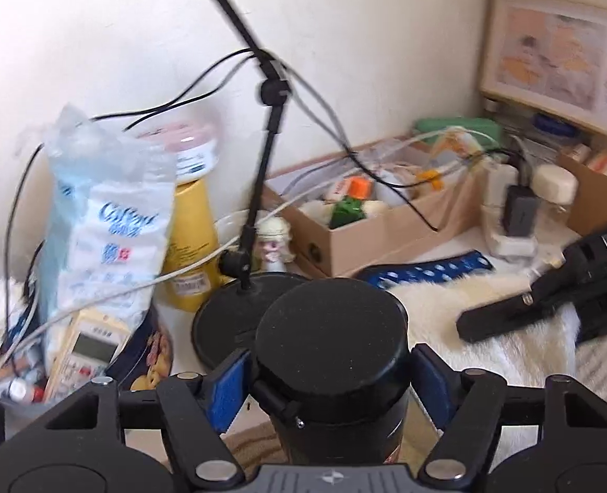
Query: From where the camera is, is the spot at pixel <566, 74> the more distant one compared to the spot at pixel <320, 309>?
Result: Yes
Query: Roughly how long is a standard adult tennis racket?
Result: About 69 cm (27 inches)
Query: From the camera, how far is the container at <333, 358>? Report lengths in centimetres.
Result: Roughly 11.5 cm
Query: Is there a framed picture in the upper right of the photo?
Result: Yes, there is.
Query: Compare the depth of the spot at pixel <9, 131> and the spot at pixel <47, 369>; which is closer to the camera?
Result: The spot at pixel <47, 369>
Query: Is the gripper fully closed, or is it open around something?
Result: The gripper is open around a cylindrical object.
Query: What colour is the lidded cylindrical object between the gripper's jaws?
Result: Black
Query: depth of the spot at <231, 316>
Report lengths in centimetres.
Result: Roughly 41.9 cm
